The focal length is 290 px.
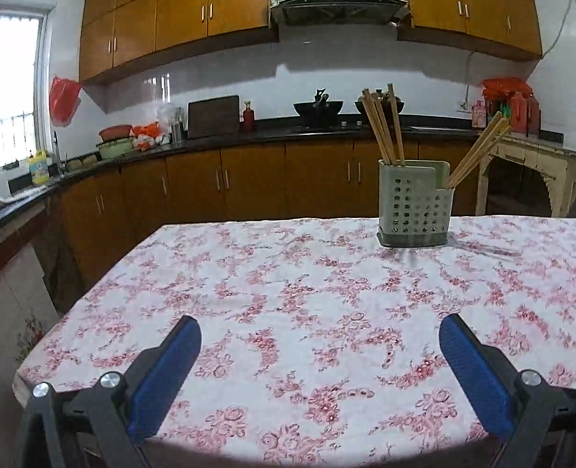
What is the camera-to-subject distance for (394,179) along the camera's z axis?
0.444 meters

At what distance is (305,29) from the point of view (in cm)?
178.4

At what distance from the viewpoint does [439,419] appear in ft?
0.597

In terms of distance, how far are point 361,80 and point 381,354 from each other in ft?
6.883

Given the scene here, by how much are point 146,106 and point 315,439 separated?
262.0 cm

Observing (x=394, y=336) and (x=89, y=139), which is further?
(x=89, y=139)

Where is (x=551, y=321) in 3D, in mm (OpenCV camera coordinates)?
(335, 113, 244)

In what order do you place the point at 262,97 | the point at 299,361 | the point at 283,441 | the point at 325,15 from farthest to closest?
the point at 262,97, the point at 325,15, the point at 299,361, the point at 283,441

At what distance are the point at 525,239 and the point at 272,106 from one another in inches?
76.69

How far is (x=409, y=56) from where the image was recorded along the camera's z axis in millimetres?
1761

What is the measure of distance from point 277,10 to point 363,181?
126.6cm

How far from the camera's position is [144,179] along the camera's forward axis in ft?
5.719

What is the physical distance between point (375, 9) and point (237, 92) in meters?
1.178

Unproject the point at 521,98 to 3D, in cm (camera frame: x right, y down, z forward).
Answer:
(163.1, -99.7, 139.9)

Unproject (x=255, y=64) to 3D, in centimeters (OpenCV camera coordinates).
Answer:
(-27.8, -127.6, 192.6)

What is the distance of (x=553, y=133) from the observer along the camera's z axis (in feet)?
4.471

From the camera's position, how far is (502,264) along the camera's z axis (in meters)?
0.386

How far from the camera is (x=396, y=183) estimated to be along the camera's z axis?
1.466 feet

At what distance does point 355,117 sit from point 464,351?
2154 mm

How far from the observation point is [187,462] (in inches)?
6.69

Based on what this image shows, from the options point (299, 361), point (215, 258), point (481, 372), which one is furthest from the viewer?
point (215, 258)

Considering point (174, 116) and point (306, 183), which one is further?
point (174, 116)

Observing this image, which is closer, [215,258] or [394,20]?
[215,258]
